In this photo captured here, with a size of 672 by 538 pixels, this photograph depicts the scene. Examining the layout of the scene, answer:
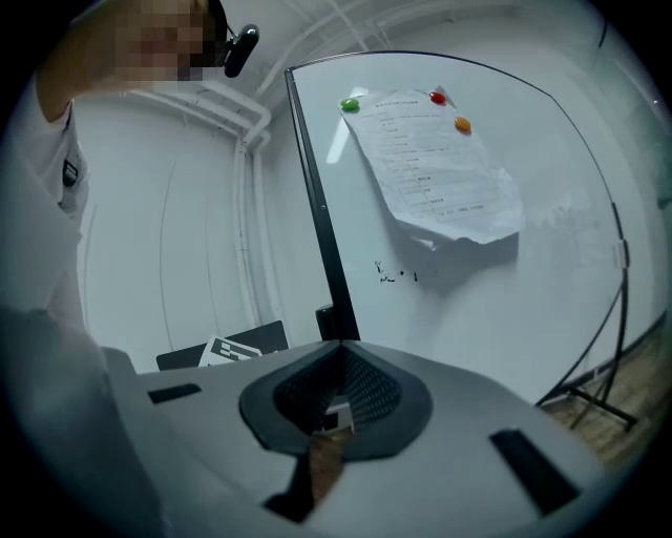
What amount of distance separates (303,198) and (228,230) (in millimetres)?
645

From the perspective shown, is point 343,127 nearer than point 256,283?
Yes

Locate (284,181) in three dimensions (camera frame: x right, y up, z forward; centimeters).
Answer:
(-51.9, 81.5, 137.3)

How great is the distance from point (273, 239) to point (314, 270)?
1.522 ft

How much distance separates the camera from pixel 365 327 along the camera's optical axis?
156 mm

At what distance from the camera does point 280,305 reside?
1173 mm

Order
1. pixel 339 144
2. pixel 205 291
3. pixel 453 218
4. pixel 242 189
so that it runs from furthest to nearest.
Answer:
pixel 242 189 → pixel 205 291 → pixel 339 144 → pixel 453 218

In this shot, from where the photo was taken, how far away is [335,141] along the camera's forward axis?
175 mm

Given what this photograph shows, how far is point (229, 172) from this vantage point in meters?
1.038

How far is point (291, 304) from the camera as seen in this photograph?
1260 millimetres

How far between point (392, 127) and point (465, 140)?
10.9 cm

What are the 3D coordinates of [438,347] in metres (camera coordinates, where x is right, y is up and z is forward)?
(0.111, -0.090, 0.148)

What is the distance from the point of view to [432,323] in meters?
0.149

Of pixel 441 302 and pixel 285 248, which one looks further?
pixel 285 248

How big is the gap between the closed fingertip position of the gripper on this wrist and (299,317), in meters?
1.284

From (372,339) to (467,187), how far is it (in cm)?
20.0

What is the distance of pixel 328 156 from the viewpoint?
17.3 cm

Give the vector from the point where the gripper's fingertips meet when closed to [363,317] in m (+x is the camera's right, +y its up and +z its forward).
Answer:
(0.033, 0.000, 0.050)

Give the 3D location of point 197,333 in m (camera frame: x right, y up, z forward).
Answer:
(-0.805, -0.387, 0.694)

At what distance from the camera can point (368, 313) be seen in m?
0.156

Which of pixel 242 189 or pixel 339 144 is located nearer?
pixel 339 144

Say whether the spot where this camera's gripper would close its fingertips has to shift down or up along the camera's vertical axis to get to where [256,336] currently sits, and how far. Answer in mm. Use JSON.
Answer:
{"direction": "down", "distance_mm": 389}

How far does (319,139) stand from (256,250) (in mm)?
1144

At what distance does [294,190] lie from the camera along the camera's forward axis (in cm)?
130.4

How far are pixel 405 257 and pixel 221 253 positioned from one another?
1.140 meters

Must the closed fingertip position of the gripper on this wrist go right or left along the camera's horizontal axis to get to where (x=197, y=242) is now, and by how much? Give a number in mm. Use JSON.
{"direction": "left", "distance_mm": 878}

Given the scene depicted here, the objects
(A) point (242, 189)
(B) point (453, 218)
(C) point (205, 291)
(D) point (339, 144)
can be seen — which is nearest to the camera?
(B) point (453, 218)
